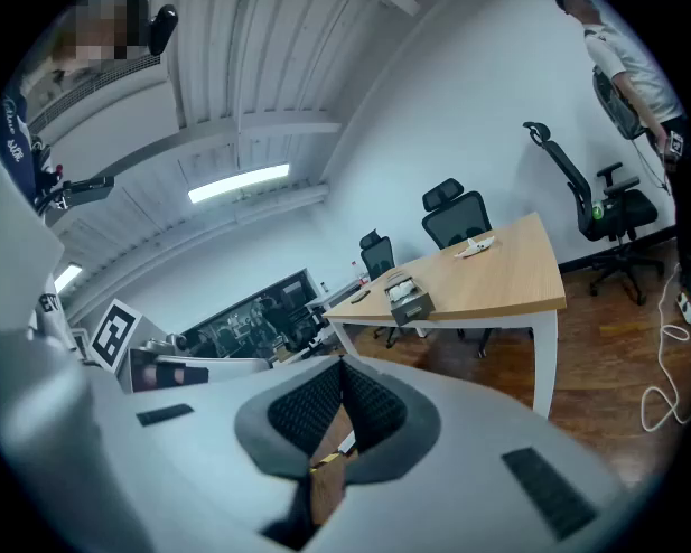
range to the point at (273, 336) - 2.89 m
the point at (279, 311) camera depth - 2.12 m
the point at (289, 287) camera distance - 3.17 m
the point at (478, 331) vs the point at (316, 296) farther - the point at (316, 296)
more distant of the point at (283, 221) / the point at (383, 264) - the point at (283, 221)
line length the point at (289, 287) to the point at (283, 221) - 1.37 m
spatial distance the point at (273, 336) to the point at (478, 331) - 3.05 m
